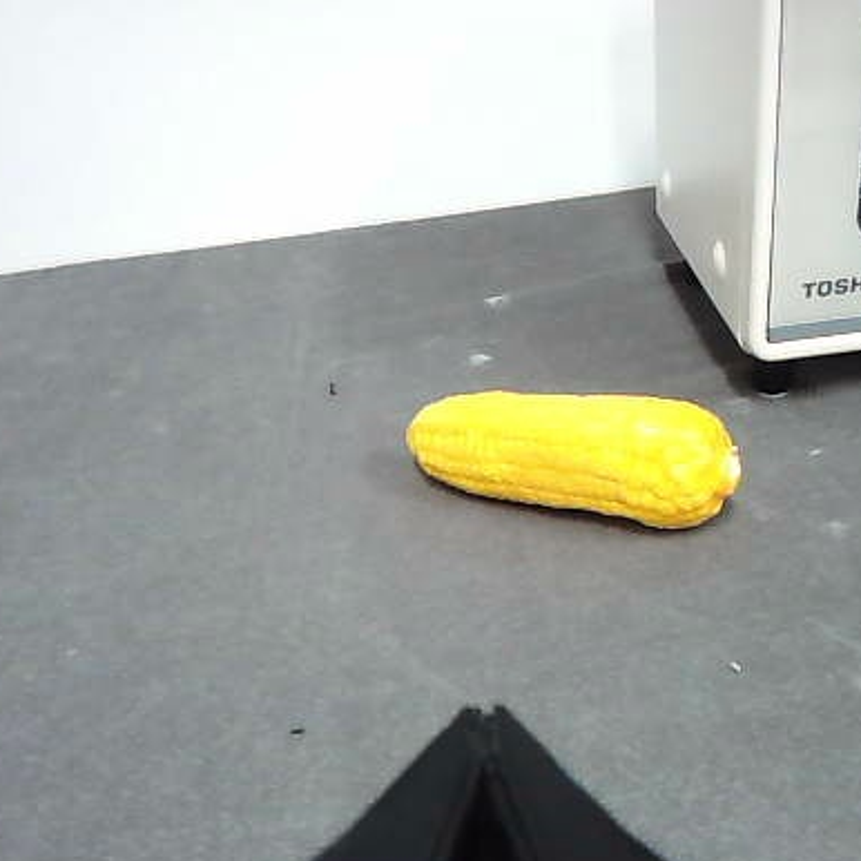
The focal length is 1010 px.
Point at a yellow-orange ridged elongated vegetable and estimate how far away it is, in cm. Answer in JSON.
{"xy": [576, 458], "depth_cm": 36.6}
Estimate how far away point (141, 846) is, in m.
0.28
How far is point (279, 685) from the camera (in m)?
0.33
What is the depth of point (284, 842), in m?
0.27
